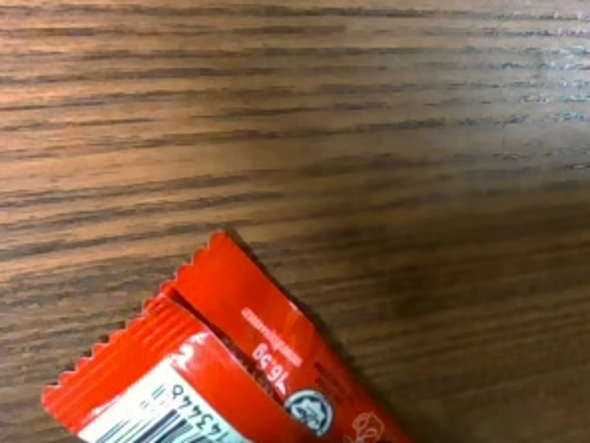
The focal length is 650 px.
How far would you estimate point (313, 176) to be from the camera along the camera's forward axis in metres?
0.093

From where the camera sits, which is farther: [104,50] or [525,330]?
[525,330]

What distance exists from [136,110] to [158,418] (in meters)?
0.041

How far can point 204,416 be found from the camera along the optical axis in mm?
89

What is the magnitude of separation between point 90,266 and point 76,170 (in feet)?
0.041

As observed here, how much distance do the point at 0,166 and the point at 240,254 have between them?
0.032 metres

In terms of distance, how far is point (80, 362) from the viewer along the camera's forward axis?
0.087 m

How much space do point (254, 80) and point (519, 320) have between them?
0.063 m

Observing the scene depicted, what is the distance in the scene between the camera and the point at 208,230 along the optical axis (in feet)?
0.294

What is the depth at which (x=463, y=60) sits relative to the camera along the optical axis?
0.320ft

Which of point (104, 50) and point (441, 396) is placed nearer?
point (104, 50)

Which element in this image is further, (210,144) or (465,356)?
(465,356)

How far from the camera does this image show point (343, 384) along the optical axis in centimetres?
9.6

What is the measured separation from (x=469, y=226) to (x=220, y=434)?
51 mm

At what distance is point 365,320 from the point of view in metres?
0.101

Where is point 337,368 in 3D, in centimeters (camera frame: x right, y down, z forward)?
(0.7, 2.2, 9.7)

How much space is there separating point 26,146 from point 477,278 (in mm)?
71

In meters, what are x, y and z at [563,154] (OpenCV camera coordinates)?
(0.045, -0.011, 0.108)

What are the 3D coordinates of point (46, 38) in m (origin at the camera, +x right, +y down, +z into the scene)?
(-0.029, -0.021, 0.078)

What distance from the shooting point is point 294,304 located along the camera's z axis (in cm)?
9.6

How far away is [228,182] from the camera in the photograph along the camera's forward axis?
0.089 meters
